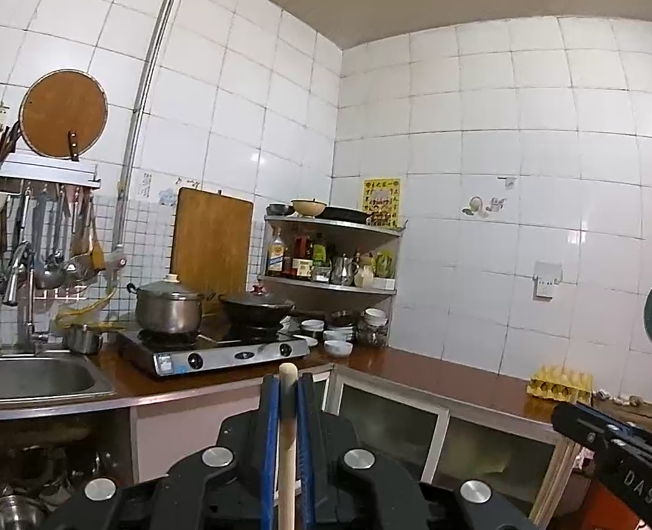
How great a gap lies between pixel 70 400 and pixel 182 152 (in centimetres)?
119.3

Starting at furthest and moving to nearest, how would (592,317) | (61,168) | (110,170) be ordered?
(592,317)
(110,170)
(61,168)

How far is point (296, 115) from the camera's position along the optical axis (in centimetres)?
214.3

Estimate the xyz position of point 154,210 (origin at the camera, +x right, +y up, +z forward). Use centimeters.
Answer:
(-73.3, 24.5, 149.6)

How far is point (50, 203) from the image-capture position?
108.8cm

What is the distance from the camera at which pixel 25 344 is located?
1029 millimetres

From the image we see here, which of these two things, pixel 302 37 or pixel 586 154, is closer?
pixel 586 154

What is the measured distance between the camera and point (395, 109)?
2175 millimetres

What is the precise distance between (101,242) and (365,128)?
5.626 feet

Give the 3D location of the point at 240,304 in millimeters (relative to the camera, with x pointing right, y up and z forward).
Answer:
(-337, -155, 1461)

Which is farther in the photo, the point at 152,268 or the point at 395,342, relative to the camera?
the point at 395,342

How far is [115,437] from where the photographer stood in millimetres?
924

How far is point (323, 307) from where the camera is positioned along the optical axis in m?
2.23

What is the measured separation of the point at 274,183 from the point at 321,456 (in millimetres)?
2057

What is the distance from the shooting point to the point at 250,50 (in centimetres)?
182.0

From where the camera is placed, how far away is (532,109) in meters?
1.65

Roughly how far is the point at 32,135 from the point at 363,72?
2.05 metres

